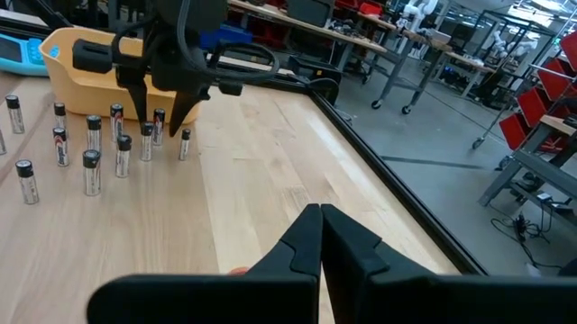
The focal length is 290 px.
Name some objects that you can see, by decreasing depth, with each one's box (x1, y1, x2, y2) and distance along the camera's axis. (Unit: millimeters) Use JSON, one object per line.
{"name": "red plastic bin", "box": [499, 112, 530, 150], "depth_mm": 2857}
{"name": "red plastic bin", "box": [517, 87, 570, 128], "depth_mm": 2778}
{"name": "red plastic bin", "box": [537, 58, 577, 102], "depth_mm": 2655}
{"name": "wooden workbench", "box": [0, 74, 456, 324], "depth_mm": 436}
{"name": "silver and black battery", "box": [110, 104, 124, 143], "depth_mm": 344}
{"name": "silver and black battery", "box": [54, 103, 68, 130], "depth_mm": 319}
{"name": "silver and black battery", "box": [5, 94, 25, 134], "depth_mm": 318}
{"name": "silver and black battery", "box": [87, 115, 102, 152], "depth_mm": 310}
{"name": "silver and black battery", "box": [115, 135, 132, 178], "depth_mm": 299}
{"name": "silver and black battery", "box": [53, 128, 69, 166], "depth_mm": 287}
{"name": "silver and black battery", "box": [83, 149, 101, 196], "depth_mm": 265}
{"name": "silver and black battery", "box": [15, 159, 39, 204], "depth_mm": 240}

